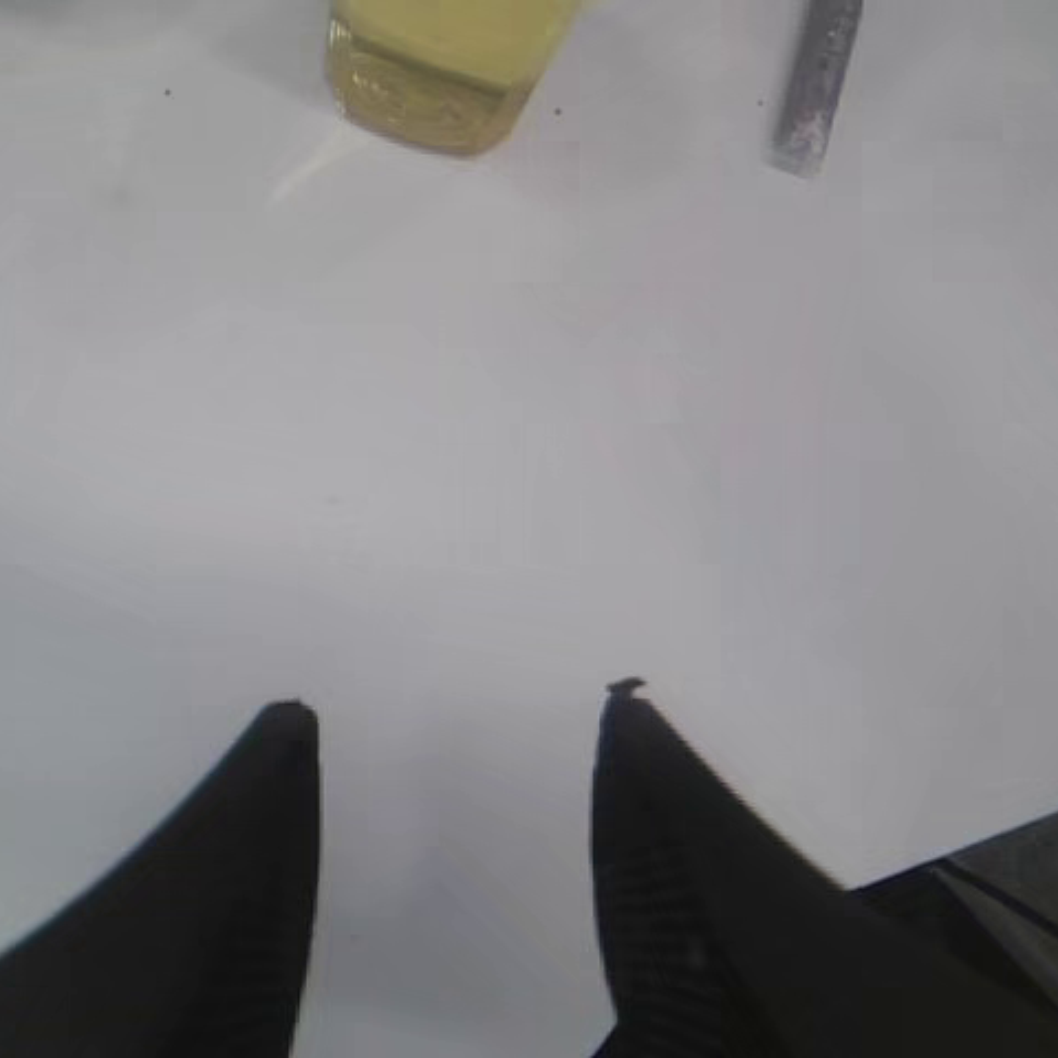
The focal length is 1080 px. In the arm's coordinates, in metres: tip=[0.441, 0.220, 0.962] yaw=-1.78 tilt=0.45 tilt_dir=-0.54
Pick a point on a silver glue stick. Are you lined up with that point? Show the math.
Silver glue stick: at (812, 87)
Spot straight below the gripper: (344, 639)
Offset right in the picture ≈ 0.143 m
Offset up in the picture ≈ 0.171 m
Picture right, in the arm's axes = (cos(yaw), sin(yaw)) = (cos(-1.78), sin(-1.78)) = (-0.208, -0.978)
Picture up, in the arm's axes = (-sin(yaw), cos(yaw)) = (0.978, -0.208)
Move = offset right × picture right + offset up × picture up = 0.143 × (-0.208, -0.978) + 0.171 × (0.978, -0.208) = (0.137, -0.175) m
Target = tip + move = (0.441, 0.220) + (0.137, -0.175) = (0.578, 0.045) m
Distance to move = √(0.137² + (-0.175)²) = 0.222 m
Lined up (within 0.02 m)? 0.222 ≥ 0.02, so no
